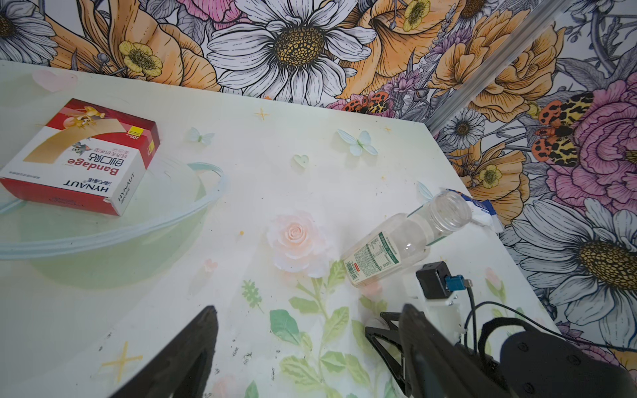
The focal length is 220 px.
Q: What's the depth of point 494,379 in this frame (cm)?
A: Roughly 21.5 centimetres from the viewpoint.
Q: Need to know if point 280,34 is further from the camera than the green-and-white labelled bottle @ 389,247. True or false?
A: true
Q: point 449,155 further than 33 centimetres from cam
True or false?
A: true
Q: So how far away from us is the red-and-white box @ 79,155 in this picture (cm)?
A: Roughly 27.4 centimetres from the viewpoint.
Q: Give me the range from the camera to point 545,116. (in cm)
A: Estimated at 56.2 centimetres.
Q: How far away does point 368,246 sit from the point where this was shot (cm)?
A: Depth: 31.7 centimetres.
